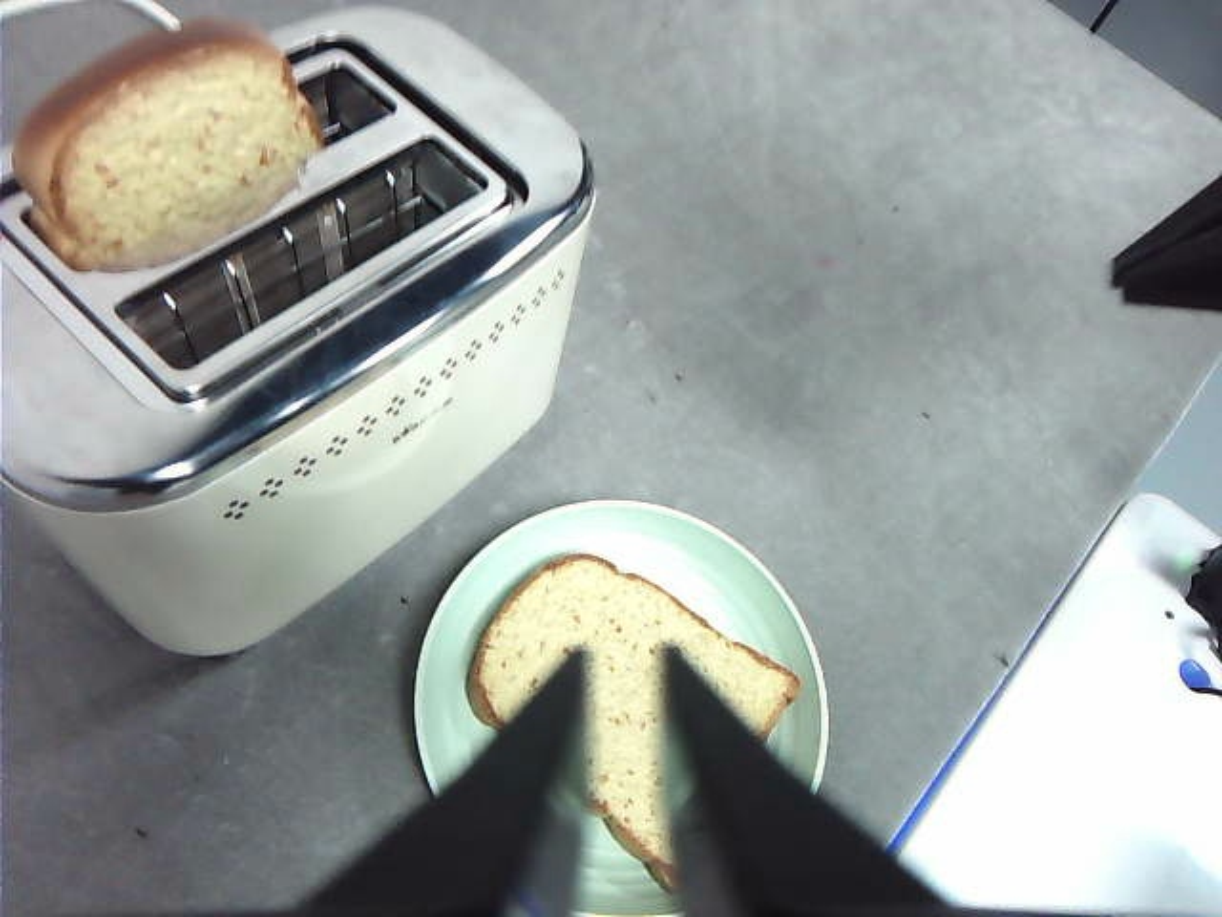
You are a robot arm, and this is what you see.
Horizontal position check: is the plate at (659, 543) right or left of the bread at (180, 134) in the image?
right
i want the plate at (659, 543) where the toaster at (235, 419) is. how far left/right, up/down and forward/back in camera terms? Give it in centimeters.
14.4 to the left, then 6.0 up, then 20.9 back
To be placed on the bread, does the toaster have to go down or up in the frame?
up
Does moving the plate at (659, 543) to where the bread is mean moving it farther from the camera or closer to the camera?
closer
